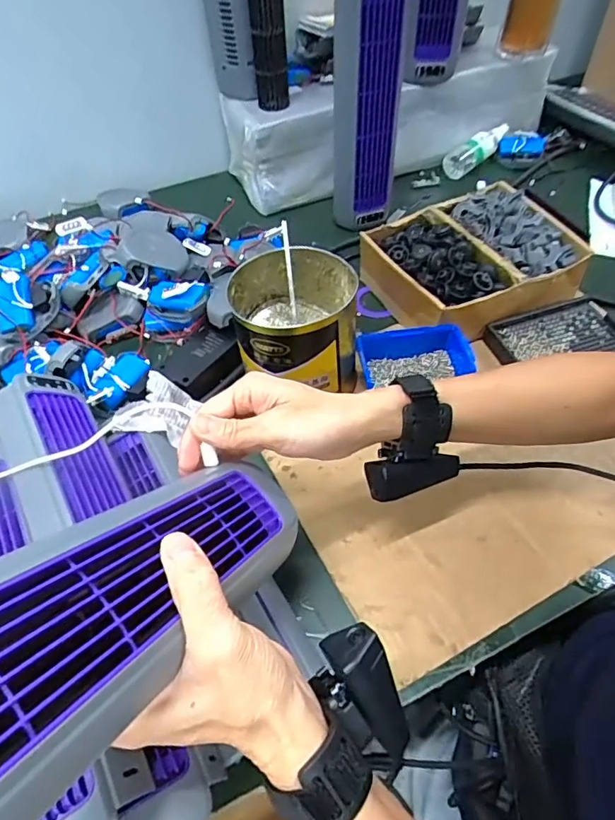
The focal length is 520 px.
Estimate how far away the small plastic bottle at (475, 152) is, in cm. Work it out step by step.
Edge pixels: (444, 173), (509, 126)
True span ≈ 13.5 cm
Apparent span = √((509 − 444)² + (173 − 126)²) = 80 px
Distance from the camera = focal length × true span / apparent span = 520 × 13.5 / 80 = 87.8 cm
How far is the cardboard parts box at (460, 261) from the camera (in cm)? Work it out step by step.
Edge pixels: (379, 301), (568, 229)
True span ≈ 24.2 cm
Apparent span = √((568 − 379)² + (301 − 229)²) = 202 px
Distance from the camera = focal length × true span / apparent span = 520 × 24.2 / 202 = 62.3 cm
